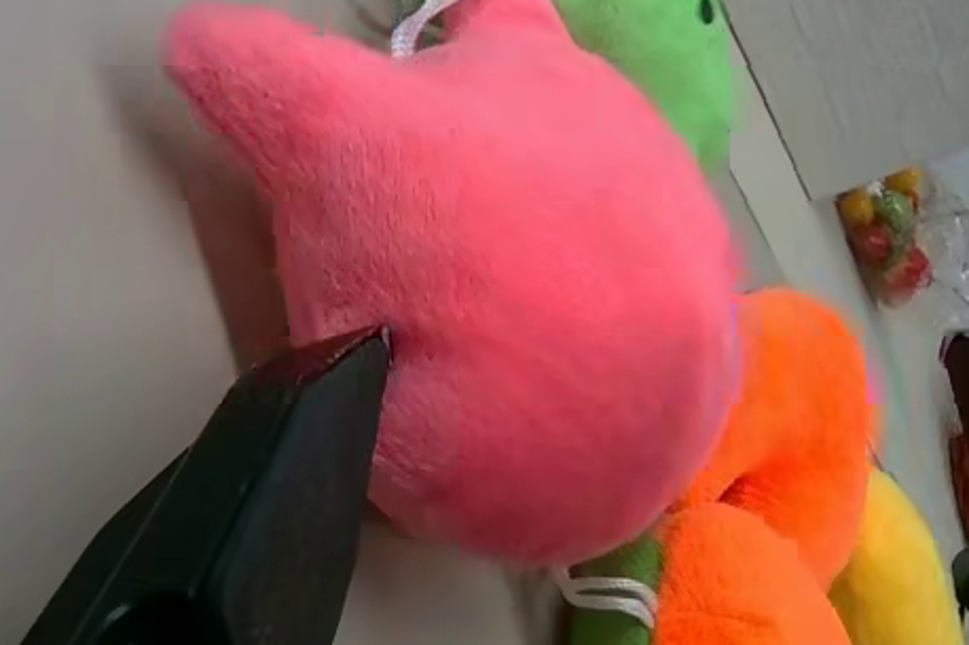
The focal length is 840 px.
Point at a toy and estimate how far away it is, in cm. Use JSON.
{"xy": [483, 195], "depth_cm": 10.7}
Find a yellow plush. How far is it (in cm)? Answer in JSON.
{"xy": [893, 599], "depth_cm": 27.9}
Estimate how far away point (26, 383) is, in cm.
8.7
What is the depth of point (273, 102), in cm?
10.5
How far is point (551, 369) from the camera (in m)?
0.107
